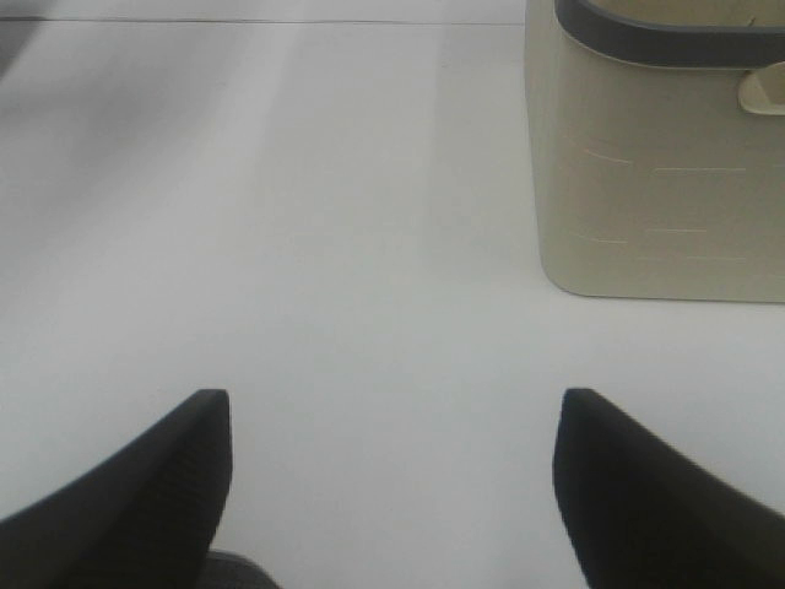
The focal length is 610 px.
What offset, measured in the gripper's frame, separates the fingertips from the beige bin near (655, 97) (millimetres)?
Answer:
128 mm right, then 45 mm up, then 199 mm forward
